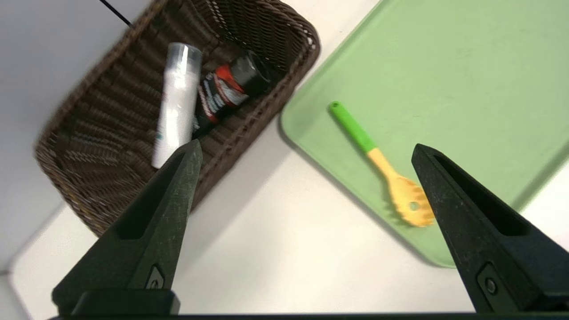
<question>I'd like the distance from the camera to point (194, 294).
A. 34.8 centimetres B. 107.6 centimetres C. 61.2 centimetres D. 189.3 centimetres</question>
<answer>A.</answer>
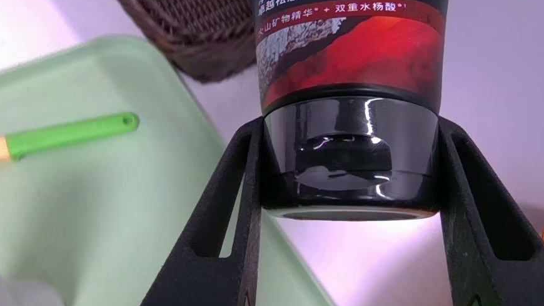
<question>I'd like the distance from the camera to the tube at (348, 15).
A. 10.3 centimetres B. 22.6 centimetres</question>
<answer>A.</answer>
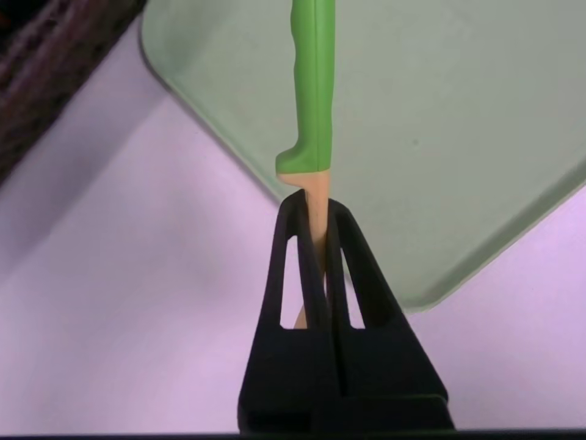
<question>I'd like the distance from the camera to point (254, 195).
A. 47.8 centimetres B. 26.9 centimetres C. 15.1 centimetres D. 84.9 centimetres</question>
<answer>B.</answer>
